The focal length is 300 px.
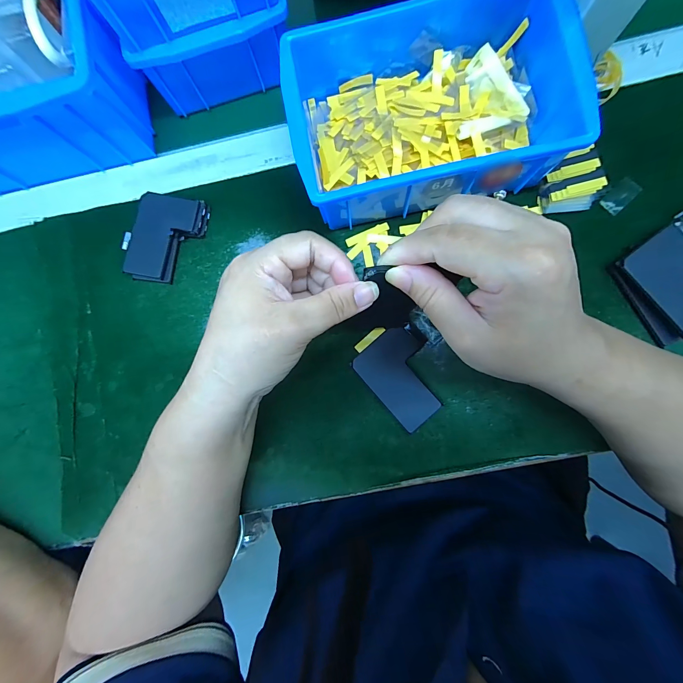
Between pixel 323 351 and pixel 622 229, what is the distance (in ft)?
0.884

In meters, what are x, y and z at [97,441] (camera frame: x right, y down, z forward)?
(-0.214, 0.088, 0.264)

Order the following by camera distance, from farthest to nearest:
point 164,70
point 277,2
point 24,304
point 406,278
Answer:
point 24,304, point 164,70, point 277,2, point 406,278

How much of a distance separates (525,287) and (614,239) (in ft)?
0.686

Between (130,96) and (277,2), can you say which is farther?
(130,96)

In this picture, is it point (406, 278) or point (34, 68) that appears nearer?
point (406, 278)

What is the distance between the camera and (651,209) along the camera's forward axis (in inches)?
9.74

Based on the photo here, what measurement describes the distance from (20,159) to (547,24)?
0.437 m

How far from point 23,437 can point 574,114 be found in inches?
20.00

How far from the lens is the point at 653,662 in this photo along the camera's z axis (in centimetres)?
15.7

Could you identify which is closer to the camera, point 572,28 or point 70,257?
point 572,28

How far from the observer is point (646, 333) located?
0.242 meters

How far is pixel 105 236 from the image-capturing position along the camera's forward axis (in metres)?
0.278

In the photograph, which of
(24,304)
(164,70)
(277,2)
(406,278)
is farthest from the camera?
(24,304)

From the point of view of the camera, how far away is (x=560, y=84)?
21.2 cm

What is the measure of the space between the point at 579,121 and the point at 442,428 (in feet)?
0.774

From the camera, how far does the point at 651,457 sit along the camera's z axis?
7.22 inches

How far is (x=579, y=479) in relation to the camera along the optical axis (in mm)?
454

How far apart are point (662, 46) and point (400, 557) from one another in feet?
1.599

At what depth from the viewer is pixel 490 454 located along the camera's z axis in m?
0.242

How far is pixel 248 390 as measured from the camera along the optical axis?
0.156 meters

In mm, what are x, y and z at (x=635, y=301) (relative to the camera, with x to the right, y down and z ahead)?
(236, -32, 242)

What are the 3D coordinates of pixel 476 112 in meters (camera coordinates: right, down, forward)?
(0.107, -0.181, 0.239)
